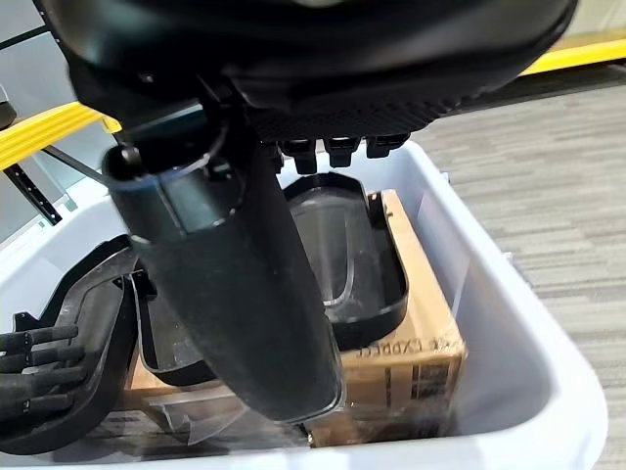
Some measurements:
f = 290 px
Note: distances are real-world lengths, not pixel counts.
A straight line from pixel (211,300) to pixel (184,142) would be 0.035m long.
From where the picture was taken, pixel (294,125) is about 0.061m away.
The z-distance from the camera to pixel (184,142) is 0.054m.
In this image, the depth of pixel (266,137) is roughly 0.065m.
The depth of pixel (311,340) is 0.086m.
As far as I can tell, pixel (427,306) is 0.256m from the camera.
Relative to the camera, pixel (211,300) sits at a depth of 0.069m.
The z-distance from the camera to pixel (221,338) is 0.078m.
